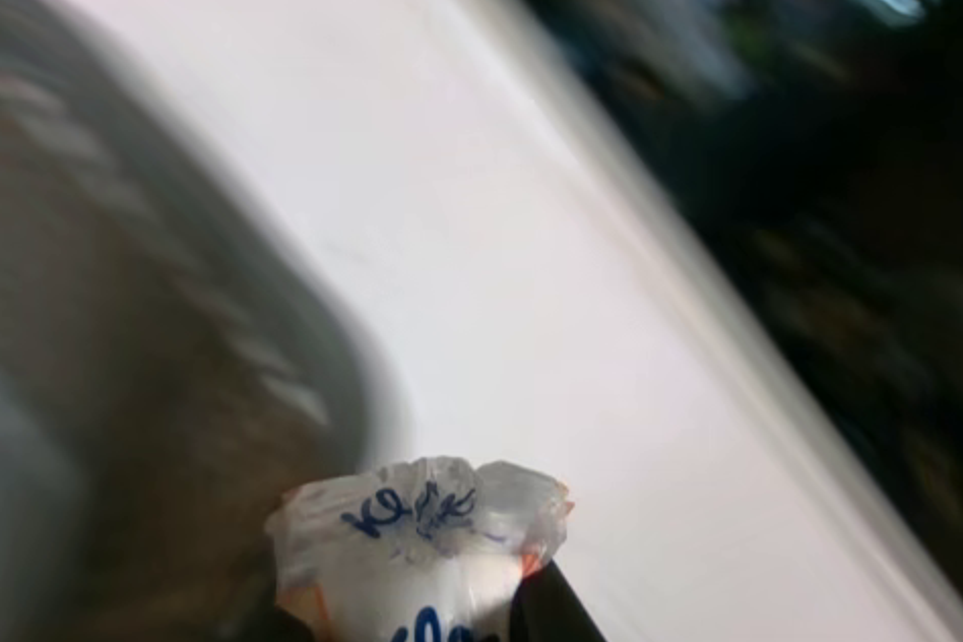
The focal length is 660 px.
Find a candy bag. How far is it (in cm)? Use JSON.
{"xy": [411, 541], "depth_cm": 7.5}
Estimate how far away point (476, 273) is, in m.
0.39
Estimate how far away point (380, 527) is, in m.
0.08
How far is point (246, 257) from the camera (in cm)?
33.4
